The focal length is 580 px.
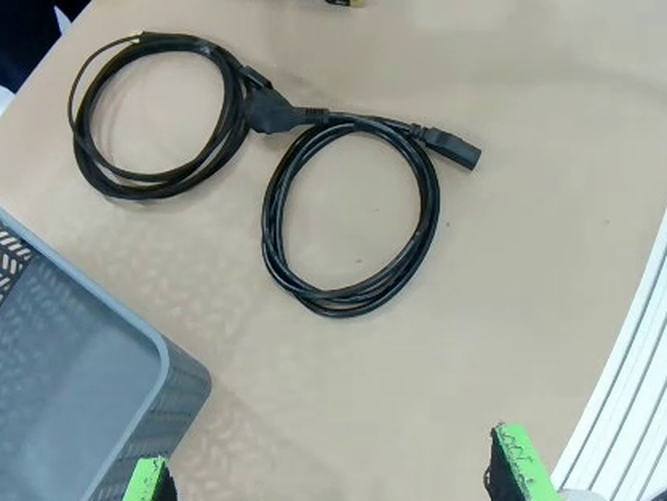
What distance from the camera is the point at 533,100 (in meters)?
0.476

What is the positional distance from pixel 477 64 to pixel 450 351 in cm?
25.4

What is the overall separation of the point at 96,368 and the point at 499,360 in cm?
31.5

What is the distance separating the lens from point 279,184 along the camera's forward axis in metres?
0.457

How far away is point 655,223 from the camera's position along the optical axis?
0.437 meters

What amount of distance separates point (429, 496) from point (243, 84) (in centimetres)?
37.1

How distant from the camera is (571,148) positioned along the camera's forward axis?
1.512 feet

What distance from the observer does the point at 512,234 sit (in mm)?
443

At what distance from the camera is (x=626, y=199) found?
44.5 cm

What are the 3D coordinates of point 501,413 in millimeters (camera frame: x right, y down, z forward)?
(125, 120, 405)

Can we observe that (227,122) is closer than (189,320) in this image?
No

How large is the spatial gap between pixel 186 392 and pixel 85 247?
18.3 cm

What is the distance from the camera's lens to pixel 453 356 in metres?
0.419

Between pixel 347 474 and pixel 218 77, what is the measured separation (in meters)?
0.355

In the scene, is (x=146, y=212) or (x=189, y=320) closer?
(x=189, y=320)

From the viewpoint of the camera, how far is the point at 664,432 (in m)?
0.525

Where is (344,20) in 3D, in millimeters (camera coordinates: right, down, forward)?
(11, -215, 511)

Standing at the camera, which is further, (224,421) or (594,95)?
(594,95)

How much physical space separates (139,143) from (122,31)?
138 mm

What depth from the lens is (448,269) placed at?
17.25 inches

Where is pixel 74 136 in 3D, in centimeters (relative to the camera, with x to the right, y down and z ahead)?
(-23.0, -10.3, 47.3)
